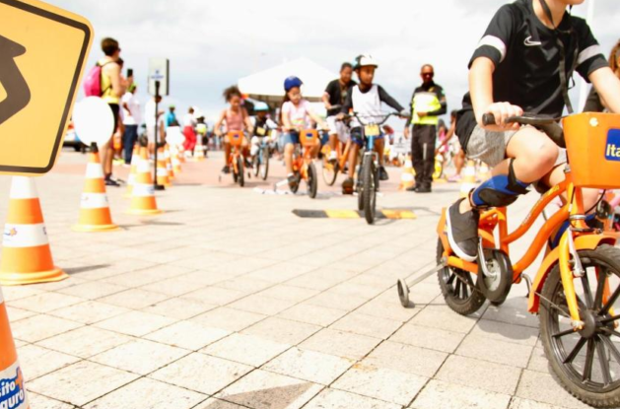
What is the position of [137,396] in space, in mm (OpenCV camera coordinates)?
(-665, 741, 2199)

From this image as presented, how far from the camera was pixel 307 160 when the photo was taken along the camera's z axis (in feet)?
33.3

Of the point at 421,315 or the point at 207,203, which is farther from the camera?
the point at 207,203

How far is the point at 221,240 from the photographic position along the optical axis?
573 centimetres

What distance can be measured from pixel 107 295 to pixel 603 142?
2923 millimetres

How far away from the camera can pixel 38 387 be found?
2.26 m

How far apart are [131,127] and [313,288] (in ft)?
37.8

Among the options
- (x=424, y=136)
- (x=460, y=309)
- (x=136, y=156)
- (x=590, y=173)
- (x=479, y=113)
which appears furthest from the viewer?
(x=424, y=136)

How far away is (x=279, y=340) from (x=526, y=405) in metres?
1.20

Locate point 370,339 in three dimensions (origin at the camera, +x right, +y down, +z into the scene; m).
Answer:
(0.31, 0.70, 2.95)

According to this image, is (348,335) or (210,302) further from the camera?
(210,302)

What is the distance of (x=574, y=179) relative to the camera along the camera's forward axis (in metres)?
2.24

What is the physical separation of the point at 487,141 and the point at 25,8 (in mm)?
2075

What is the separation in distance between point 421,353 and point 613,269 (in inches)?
38.5

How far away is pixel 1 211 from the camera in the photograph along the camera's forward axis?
709cm

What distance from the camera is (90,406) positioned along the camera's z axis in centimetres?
211

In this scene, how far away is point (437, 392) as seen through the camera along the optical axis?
231 centimetres

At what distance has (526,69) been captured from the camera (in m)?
2.91

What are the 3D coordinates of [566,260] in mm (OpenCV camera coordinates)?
(1021, 224, 2287)

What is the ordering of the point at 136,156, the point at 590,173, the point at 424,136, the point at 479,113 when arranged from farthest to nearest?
the point at 424,136, the point at 136,156, the point at 479,113, the point at 590,173

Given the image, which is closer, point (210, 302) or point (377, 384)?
point (377, 384)

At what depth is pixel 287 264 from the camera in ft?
15.5

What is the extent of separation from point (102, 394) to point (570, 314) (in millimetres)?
1860
